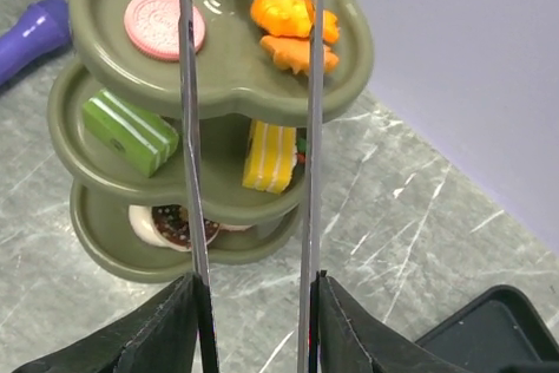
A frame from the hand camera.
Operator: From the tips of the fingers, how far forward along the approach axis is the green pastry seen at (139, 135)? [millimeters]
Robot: 184
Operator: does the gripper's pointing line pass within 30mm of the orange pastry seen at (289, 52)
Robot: yes
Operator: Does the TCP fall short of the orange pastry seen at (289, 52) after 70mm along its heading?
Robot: yes
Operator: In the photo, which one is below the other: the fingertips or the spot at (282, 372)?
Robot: the spot at (282, 372)
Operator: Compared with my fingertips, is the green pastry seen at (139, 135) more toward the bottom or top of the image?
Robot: top
